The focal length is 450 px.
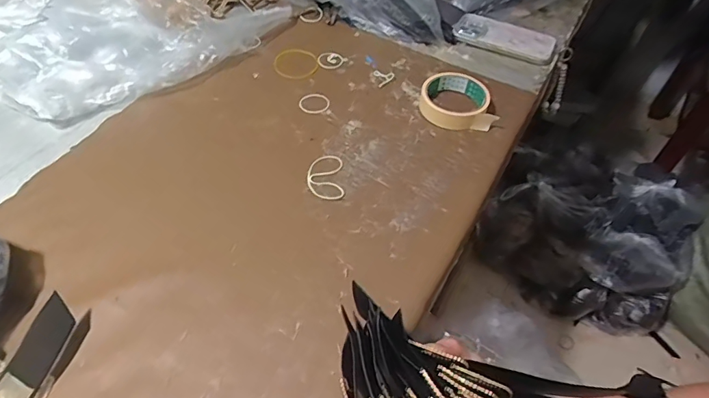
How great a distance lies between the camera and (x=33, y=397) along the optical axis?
37.0cm

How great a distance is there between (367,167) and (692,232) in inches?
37.20

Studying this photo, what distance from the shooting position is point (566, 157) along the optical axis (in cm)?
127.7

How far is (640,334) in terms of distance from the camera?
1.15 metres

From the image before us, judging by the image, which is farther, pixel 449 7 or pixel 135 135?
pixel 449 7

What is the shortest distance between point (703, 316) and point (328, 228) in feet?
3.33

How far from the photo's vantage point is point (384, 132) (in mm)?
595

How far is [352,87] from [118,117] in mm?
319

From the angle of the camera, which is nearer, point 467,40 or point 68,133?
point 68,133

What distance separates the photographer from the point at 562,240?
118.9 centimetres

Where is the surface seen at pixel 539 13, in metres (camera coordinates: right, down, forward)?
(0.320, -0.321, 0.785)

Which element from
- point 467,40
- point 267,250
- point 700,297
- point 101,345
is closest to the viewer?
point 101,345

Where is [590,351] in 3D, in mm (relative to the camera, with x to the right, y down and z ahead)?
(591, 382, 1139)

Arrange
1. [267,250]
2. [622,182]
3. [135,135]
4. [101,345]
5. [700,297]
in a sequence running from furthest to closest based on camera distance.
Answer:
[622,182], [700,297], [135,135], [267,250], [101,345]

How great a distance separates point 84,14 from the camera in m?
0.65

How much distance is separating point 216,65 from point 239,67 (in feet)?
0.10

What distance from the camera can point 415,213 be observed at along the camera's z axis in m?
0.51

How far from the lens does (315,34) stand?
74.6 centimetres

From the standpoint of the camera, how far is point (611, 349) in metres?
1.15

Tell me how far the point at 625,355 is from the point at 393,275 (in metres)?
0.98

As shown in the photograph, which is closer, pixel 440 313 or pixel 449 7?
pixel 449 7

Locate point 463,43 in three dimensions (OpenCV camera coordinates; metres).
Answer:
(0.174, -0.248, 0.725)

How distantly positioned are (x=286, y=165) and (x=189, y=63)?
230mm
